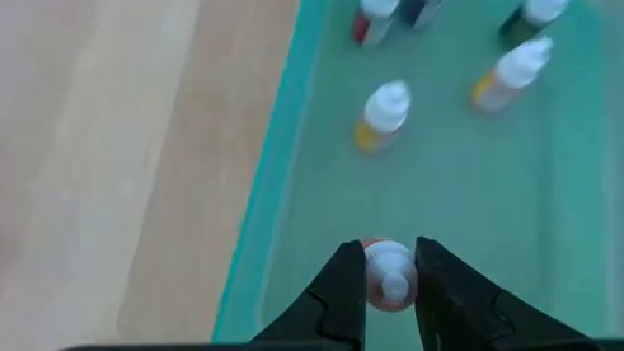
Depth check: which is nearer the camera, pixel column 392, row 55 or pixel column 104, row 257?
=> pixel column 104, row 257
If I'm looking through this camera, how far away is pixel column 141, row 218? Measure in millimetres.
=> 189
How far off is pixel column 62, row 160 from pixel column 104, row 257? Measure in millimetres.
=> 49
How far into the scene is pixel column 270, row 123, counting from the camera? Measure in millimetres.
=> 207
